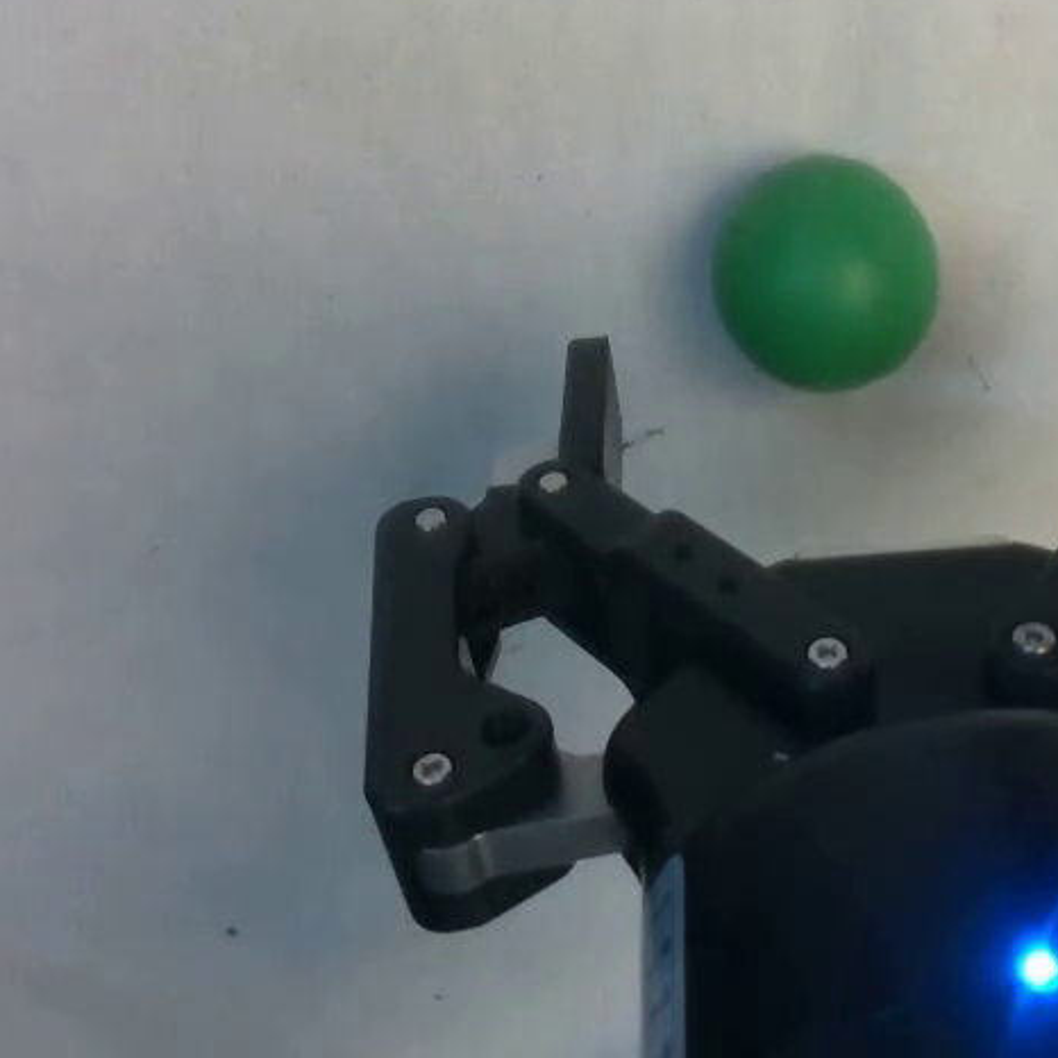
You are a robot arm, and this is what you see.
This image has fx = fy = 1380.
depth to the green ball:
24.9 cm
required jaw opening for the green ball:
4.2 cm
